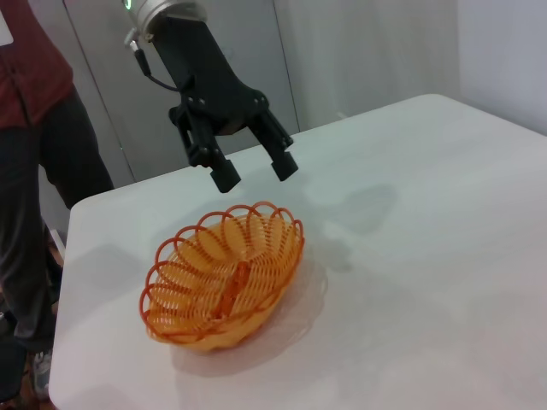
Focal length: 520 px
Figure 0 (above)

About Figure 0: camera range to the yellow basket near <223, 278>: 50.9 cm
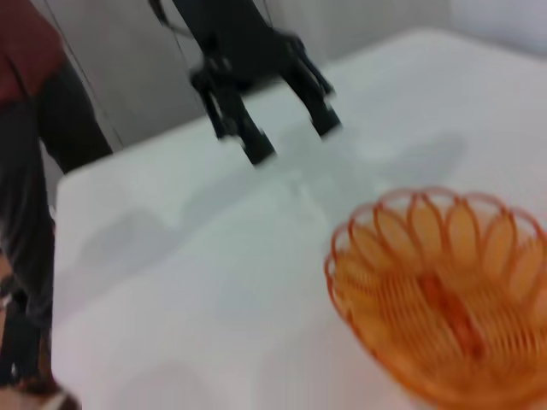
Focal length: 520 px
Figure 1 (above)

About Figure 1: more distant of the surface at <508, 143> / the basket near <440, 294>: the surface at <508, 143>
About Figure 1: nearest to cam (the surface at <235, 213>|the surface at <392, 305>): the surface at <392, 305>
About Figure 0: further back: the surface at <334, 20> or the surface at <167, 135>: the surface at <167, 135>
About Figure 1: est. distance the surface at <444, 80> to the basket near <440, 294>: 39.9 cm
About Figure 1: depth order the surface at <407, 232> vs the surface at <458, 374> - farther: the surface at <407, 232>
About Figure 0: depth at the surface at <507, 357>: 38.7 cm
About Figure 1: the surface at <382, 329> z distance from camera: 33.8 cm
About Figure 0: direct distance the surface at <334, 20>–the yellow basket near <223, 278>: 120.4 cm
